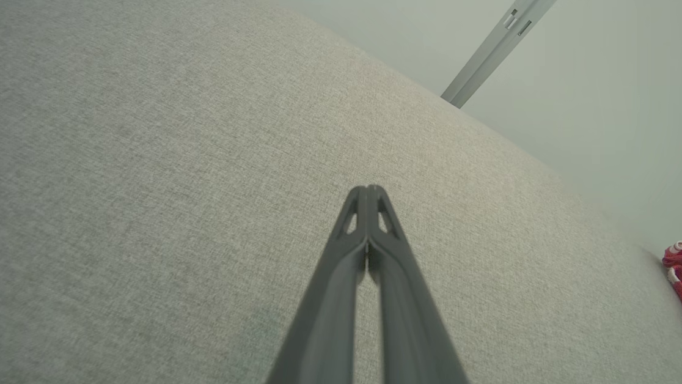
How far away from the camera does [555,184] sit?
393mm

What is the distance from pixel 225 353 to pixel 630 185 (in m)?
1.101

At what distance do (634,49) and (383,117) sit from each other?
0.641 meters

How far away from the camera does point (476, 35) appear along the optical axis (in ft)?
1.914

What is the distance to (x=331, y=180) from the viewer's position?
21.6 cm

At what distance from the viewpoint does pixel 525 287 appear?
0.776ft

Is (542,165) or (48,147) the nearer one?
(48,147)

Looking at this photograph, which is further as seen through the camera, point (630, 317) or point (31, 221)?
point (630, 317)

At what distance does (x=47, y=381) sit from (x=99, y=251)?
0.052 m

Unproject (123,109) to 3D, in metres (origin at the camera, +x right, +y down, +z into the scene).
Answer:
(-0.131, -0.050, 0.182)

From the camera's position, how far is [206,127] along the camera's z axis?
0.199 m

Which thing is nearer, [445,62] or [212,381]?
[212,381]

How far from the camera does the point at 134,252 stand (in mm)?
145

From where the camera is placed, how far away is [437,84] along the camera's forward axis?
679 mm

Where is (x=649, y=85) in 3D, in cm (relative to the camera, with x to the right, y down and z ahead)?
(67.6, -23.3, 58.3)

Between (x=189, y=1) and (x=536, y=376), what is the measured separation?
1.374 feet

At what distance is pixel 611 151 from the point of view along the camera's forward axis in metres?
0.723

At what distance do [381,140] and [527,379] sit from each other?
0.678 ft

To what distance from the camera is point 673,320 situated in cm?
31.8

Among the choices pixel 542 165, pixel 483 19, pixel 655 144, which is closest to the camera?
pixel 542 165

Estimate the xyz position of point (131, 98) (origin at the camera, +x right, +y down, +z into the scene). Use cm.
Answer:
(-13.1, -5.8, 18.8)

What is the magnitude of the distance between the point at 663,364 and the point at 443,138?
12.19 inches

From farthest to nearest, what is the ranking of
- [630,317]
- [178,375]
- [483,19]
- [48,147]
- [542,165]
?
[483,19] > [542,165] > [630,317] > [48,147] > [178,375]
